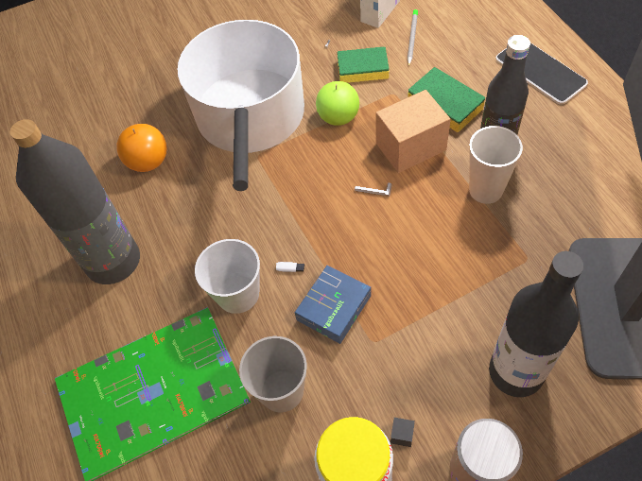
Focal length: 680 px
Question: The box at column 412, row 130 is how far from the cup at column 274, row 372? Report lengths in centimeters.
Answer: 42.6

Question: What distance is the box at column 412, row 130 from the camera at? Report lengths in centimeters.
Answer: 106.3

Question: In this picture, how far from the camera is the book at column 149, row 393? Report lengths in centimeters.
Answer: 94.8

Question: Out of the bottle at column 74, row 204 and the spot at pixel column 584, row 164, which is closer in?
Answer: bottle at column 74, row 204

